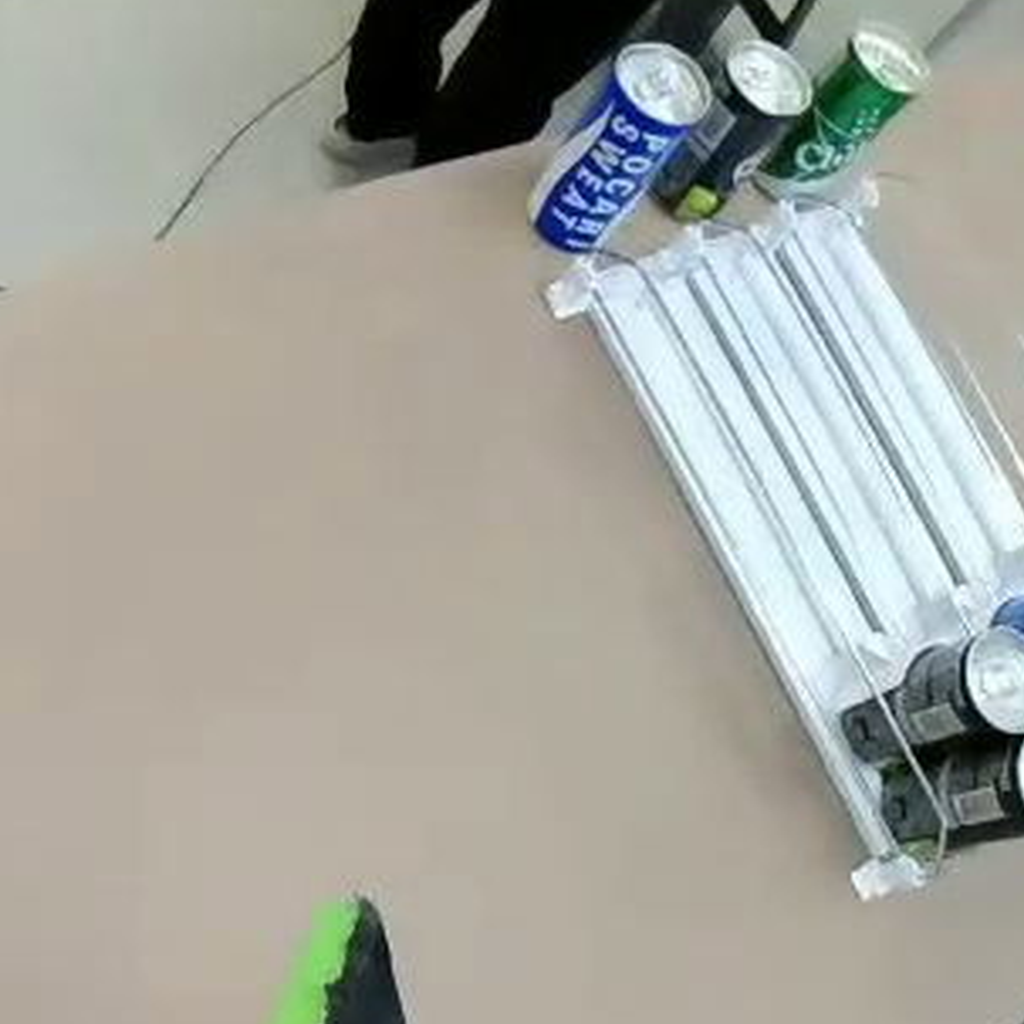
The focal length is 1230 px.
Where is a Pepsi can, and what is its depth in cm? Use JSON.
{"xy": [653, 96], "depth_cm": 58.1}
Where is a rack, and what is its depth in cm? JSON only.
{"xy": [863, 518], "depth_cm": 71.0}
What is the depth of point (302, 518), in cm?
57.7
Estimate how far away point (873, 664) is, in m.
0.67
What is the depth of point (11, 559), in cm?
51.2
